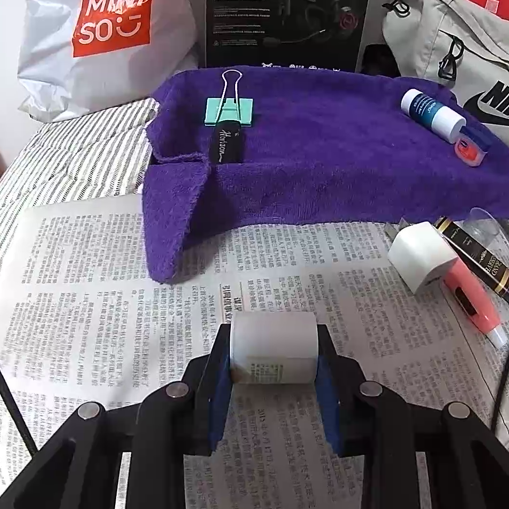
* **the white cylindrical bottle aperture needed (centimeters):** 3.2
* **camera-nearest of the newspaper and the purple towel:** newspaper
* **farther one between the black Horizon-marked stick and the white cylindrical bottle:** black Horizon-marked stick
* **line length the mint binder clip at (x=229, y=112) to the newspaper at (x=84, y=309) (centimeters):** 19.8
